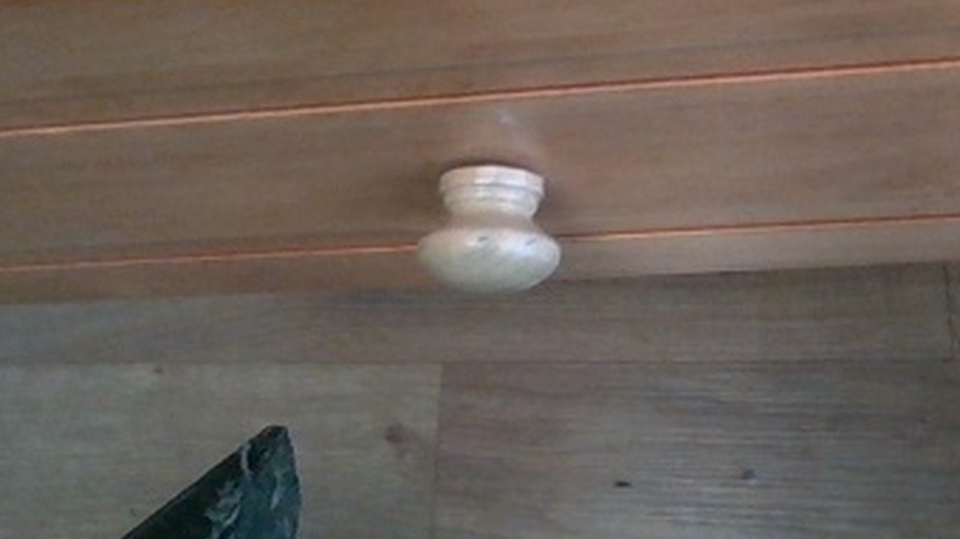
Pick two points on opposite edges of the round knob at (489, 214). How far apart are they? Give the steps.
True size ~ 2.2 cm
Endpoints: (489, 165), (489, 292)
Apparent size = 292 - 165 = 127 px
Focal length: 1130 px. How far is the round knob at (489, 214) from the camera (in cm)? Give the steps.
Distance from the camera = focal length * true size / apparent size = 1130 * 2.2 / 127 = 19.6 cm
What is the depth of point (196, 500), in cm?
8.5
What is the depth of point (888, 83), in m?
0.170
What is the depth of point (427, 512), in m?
0.525
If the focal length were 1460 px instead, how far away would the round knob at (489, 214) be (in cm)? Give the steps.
Distance from the camera = focal length * true size / apparent size = 1460 * 2.2 / 127 = 25.3 cm
